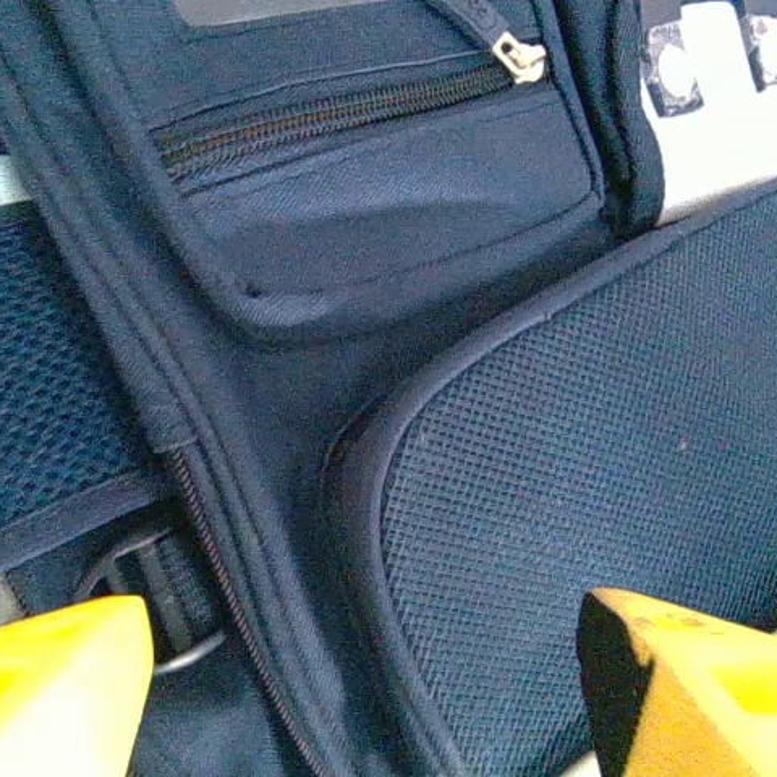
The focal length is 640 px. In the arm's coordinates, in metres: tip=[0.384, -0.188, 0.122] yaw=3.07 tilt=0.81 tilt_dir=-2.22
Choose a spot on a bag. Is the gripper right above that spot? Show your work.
Bag: pixel (467, 363)
Going straight down, the gripper lands at: (268, 599)
Gap right in the picture ~ 0.042 m
Gap up in the picture ~ 0.050 m
Picture right, in the arm's axes = (cos(yaw), sin(yaw)) = (cos(3.07), sin(3.07)) = (-0.997, 0.072)
Picture up, in the arm's axes = (-sin(yaw), cos(yaw)) = (-0.072, -0.997)
Move = gap right * picture right + gap up * picture up = 0.042 * (-0.997, 0.072) + 0.050 * (-0.072, -0.997) = (-0.045, -0.047) m
Goal = tip + move = (0.384, -0.188) + (-0.045, -0.047) = (0.339, -0.235) m
Length of the move = sqrt((-0.045)**2 + (-0.047)**2) = 0.065 m
Lined up (within 0.02 m)? 0.065 >= 0.02, so no
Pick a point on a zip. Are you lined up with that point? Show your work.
Zip: pixel (196, 152)
Going straight down, the gripper lands at: (268, 599)
Gap right in the picture ~ -0.019 m
Gap up in the picture ~ 0.088 m
Picture right, in the arm's axes = (cos(yaw), sin(yaw)) = (cos(3.07), sin(3.07)) = (-0.997, 0.072)
Picture up, in the arm's axes = (-sin(yaw), cos(yaw)) = (-0.072, -0.997)
Move = gap right * picture right + gap up * picture up = -0.019 * (-0.997, 0.072) + 0.088 * (-0.072, -0.997) = (0.013, -0.089) m
Goal = tip + move = (0.384, -0.188) + (0.013, -0.089) = (0.397, -0.277) m
Length of the move = sqrt(0.013**2 + (-0.089)**2) = 0.090 m
Lined up (within 0.02 m)? 0.090 >= 0.02, so no
